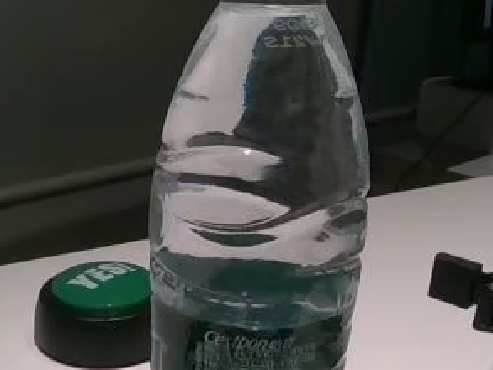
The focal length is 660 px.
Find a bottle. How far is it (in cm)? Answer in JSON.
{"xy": [254, 281], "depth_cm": 17.8}
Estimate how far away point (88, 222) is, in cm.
105.4
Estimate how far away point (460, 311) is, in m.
0.454
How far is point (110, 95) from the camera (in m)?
1.008
